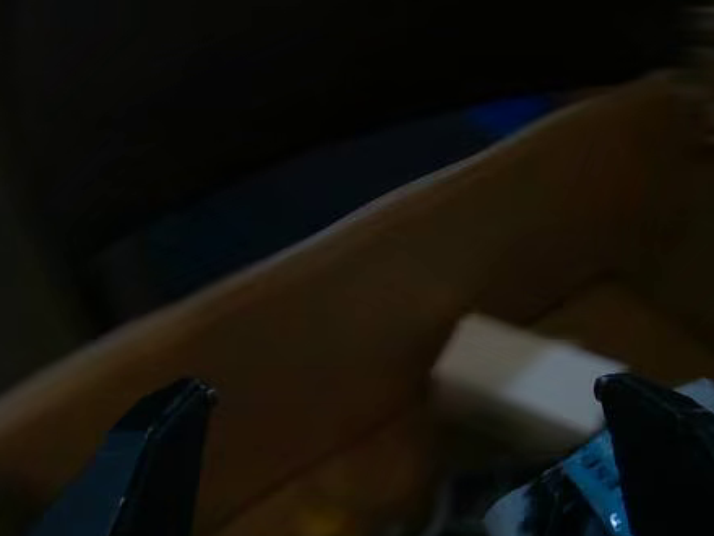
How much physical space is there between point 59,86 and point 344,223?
15.3 centimetres

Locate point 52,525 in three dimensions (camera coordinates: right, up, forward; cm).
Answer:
(-3.3, -2.8, 7.1)

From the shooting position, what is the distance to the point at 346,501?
38.6 centimetres

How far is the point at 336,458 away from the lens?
407 millimetres

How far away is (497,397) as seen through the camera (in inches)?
14.38

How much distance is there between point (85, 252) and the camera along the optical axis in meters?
0.353

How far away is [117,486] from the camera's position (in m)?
0.074

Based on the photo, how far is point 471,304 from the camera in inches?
16.22

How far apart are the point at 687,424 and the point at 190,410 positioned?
0.069m

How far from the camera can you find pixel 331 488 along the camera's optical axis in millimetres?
392

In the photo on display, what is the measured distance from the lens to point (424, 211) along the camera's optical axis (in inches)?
13.75

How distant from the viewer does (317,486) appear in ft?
1.292

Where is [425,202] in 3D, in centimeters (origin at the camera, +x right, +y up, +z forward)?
(3.6, 3.4, 34.9)

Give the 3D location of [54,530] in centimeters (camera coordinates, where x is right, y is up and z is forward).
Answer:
(-3.3, -2.8, 7.0)
